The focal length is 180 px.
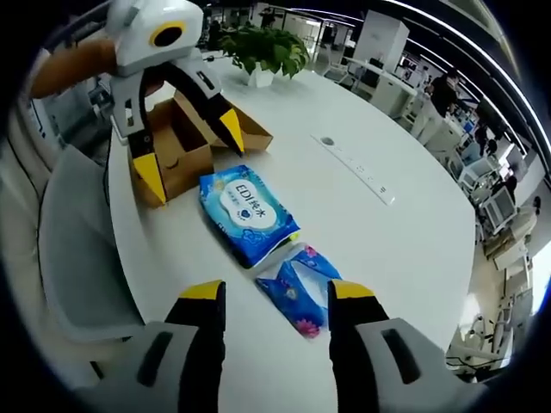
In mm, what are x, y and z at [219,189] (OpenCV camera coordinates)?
(-101, -24, 308)

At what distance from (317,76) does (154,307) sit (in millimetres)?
1296

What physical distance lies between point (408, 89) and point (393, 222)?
124.31 inches

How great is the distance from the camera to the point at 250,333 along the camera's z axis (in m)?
0.222

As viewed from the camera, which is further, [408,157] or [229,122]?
[408,157]

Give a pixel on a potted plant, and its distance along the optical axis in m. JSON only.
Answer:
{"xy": [258, 52], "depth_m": 0.501}

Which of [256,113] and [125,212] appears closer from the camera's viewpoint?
[125,212]

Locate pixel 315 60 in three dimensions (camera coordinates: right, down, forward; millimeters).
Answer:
(1020, -3741, 3582)

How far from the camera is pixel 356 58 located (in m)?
3.505

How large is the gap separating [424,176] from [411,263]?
1.283 ft

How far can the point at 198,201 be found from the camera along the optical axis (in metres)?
0.335

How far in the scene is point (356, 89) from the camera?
10.439 feet

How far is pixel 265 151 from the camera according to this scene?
43.8 cm

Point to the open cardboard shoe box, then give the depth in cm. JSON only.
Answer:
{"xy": [194, 142], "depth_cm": 36.4}

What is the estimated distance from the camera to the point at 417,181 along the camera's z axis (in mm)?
482

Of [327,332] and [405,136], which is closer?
[327,332]

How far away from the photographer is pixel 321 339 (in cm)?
22.5

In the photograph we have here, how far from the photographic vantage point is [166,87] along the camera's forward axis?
0.657 meters

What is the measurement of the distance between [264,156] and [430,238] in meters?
0.507
